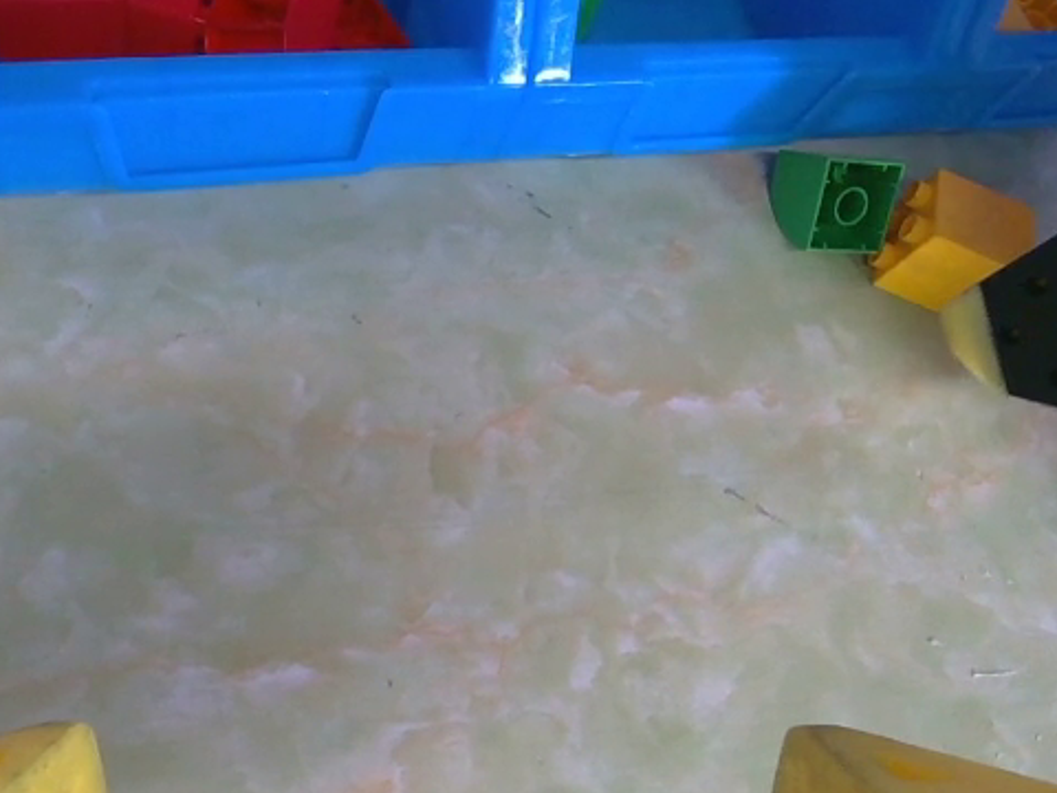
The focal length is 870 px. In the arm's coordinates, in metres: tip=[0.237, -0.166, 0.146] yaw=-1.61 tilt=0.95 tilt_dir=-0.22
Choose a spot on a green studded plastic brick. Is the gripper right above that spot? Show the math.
Green studded plastic brick: pixel (831, 203)
Where the gripper would land: (310, 776)
Error right in the picture ≈ 0.165 m
Error up in the picture ≈ 0.189 m
Picture right, in the arm's axes = (cos(yaw), sin(yaw)) = (cos(-1.61), sin(-1.61)) = (-0.039, -0.999)
Picture up, in the arm's axes = (-sin(yaw), cos(yaw)) = (0.999, -0.039)
Move = error right × picture right + error up × picture up = 0.165 × (-0.039, -0.999) + 0.189 × (0.999, -0.039) = (0.182, -0.172) m
New position = tip + move = (0.237, -0.166) + (0.182, -0.172) = (0.419, -0.338) m
Distance to move = √(0.182² + (-0.172)²) = 0.250 m
Lined up (within 0.02 m)? 0.250 ≥ 0.02, so no
